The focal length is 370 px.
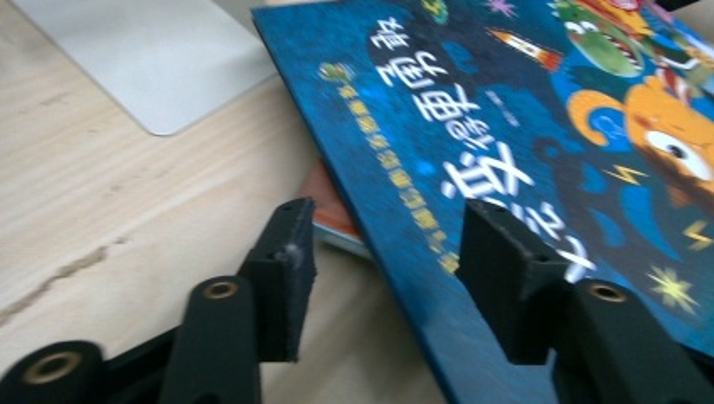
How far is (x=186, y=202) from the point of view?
159mm

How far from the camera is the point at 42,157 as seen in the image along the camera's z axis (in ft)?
0.51

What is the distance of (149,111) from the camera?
0.579ft

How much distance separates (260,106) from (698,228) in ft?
0.71

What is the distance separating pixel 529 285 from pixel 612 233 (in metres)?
0.11

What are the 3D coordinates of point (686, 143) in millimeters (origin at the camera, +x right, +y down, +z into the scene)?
(178, -31, 194)

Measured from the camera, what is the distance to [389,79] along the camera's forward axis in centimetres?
17.7

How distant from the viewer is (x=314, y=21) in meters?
0.19

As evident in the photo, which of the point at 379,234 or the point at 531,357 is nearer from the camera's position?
the point at 531,357

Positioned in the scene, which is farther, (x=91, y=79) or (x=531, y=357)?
(x=91, y=79)

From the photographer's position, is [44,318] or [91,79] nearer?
[44,318]

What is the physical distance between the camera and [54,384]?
0.05m

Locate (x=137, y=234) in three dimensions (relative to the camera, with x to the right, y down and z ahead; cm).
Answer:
(-8.9, 1.4, 14.8)

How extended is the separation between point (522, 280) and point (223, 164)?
0.14 m

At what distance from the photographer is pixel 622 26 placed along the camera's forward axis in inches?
9.71

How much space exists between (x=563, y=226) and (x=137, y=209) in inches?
6.96

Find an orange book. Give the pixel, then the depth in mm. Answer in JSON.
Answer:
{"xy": [332, 209], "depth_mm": 132}

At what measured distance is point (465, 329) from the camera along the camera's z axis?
0.10 m
